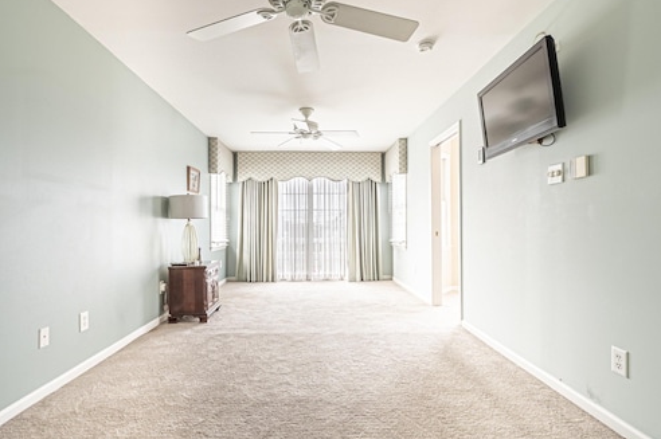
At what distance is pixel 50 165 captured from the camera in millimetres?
2361

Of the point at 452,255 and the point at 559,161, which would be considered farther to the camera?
the point at 452,255

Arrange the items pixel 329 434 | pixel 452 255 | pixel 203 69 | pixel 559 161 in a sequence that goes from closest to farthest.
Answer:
pixel 329 434 → pixel 559 161 → pixel 203 69 → pixel 452 255

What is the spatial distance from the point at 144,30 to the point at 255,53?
2.67 feet

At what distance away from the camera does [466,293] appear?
3.85m

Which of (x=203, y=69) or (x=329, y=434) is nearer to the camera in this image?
(x=329, y=434)

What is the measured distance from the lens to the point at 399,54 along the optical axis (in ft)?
10.5

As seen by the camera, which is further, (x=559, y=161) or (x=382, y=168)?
(x=382, y=168)

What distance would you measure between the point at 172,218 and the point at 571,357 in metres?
3.67

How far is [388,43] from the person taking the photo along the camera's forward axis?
117 inches

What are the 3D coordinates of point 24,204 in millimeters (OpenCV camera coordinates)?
(-1746, -84, 2150)

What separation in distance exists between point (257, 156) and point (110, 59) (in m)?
4.08

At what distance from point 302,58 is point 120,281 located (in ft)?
7.71

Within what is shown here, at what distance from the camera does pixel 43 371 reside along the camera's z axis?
226cm

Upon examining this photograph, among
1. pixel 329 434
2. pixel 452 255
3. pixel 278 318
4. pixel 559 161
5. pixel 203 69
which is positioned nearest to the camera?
pixel 329 434

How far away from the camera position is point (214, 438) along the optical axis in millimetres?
1823

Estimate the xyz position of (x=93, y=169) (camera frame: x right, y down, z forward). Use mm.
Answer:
(-1777, -372, 2833)

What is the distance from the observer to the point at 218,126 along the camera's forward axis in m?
5.37

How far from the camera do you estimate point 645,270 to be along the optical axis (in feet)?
5.87

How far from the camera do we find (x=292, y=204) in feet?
24.2

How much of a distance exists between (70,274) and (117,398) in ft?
2.93

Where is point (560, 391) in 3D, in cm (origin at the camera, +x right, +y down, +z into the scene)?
(138, 103, 234)

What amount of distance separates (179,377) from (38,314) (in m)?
0.94
